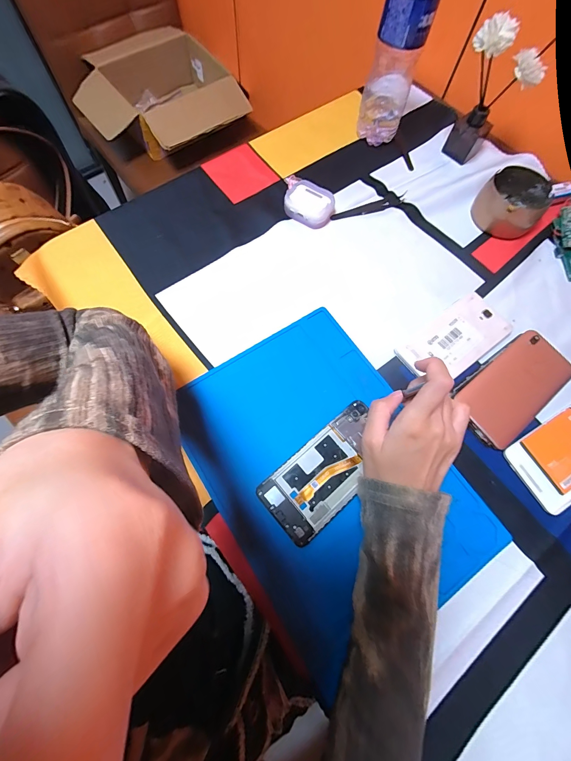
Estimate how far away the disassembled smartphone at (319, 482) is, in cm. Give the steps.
Edge pixels: (262, 504), (367, 407)
Real size parallel to the image plane ≈ 14.8 cm
Apparent size = √((367 - 262)² + (504 - 407)²) = 143 px
Focal length ≈ 320 px
Depth = focal length · real size / apparent size = 320 · 14.8 / 143 = 33.1 cm
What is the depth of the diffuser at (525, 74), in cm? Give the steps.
Edge pixels: (519, 21), (443, 153)
Real size parallel to the image plane ≈ 21.1 cm
Apparent size = √((519 - 443)² + (153 - 21)²) = 152 px
Depth = focal length · real size / apparent size = 320 · 21.1 / 152 = 44.4 cm
